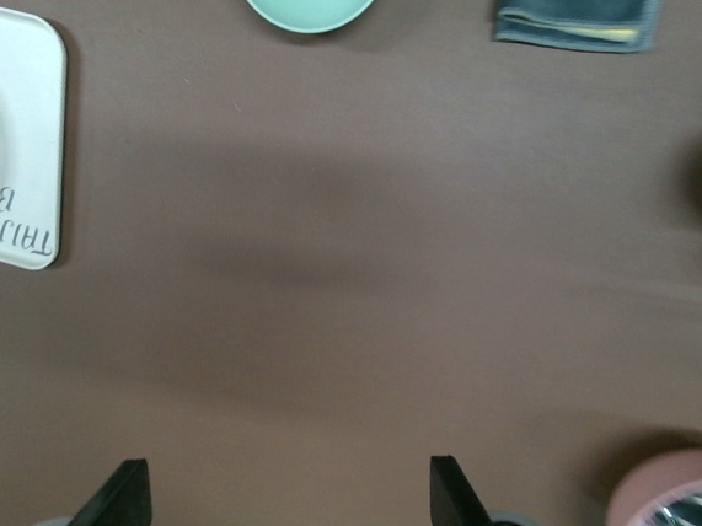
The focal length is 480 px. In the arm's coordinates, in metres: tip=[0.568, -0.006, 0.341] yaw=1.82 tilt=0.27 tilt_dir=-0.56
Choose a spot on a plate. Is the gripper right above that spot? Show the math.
Plate: at (299, 12)
Spot straight below the gripper: (373, 252)
Gap right in the image ≈ -0.067 m
Gap up in the image ≈ 0.215 m
Image right, in the arm's axes = (cos(yaw), sin(yaw)) = (cos(1.82), sin(1.82)) = (-0.247, 0.969)
Image up, in the arm's axes = (-sin(yaw), cos(yaw)) = (-0.969, -0.247)
Move = gap right × image right + gap up × image up = -0.067 × (-0.247, 0.969) + 0.215 × (-0.969, -0.247) = (-0.192, -0.118) m
Target = tip + move = (0.568, -0.006) + (-0.192, -0.118) = (0.376, -0.124) m
Distance to move = √((-0.192)² + (-0.118)²) = 0.225 m
Lined up (within 0.02 m)? 0.225 ≥ 0.02, so no
